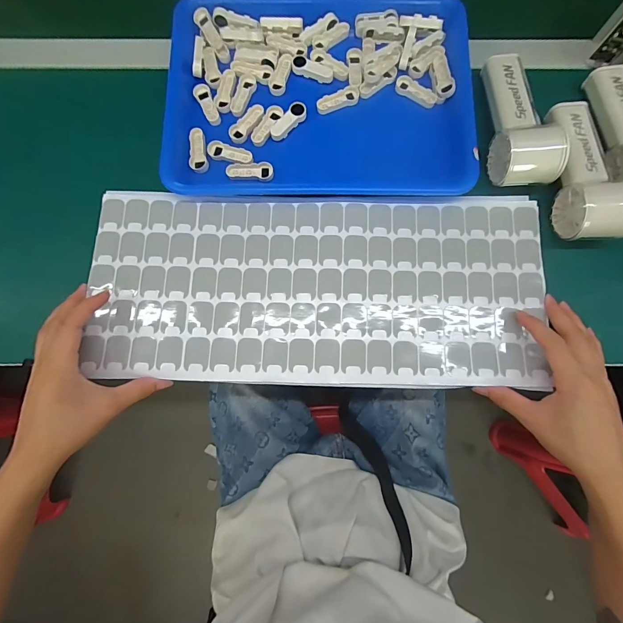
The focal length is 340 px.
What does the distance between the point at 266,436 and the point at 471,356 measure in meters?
0.30

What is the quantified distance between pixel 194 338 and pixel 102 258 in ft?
0.43

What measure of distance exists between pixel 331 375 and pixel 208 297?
152 mm

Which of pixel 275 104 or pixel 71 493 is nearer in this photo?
pixel 275 104

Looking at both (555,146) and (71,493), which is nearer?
(555,146)

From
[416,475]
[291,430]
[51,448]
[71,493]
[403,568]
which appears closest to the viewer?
[51,448]

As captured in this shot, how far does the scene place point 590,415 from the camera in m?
0.28

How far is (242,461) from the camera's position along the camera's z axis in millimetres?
483

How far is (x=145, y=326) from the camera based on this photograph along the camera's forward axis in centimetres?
36.1

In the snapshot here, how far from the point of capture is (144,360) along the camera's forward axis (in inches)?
13.95

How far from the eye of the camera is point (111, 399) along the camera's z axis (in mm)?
331

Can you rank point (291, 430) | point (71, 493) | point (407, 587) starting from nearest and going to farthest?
point (407, 587)
point (291, 430)
point (71, 493)

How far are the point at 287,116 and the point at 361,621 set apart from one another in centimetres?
50.9

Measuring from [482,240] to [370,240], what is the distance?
0.12m

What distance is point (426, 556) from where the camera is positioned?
1.397 ft

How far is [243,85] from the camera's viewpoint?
1.270 ft

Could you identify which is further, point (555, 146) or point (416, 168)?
point (416, 168)

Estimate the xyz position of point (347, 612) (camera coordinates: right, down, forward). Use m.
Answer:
(0.035, 0.279, 0.326)

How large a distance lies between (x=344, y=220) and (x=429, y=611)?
1.272 ft

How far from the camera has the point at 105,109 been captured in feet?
1.61

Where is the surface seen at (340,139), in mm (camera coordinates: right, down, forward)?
(34, -202, 389)

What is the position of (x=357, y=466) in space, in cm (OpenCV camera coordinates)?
(6.8, 22.3, 49.7)

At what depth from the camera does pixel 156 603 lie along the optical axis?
1.01m
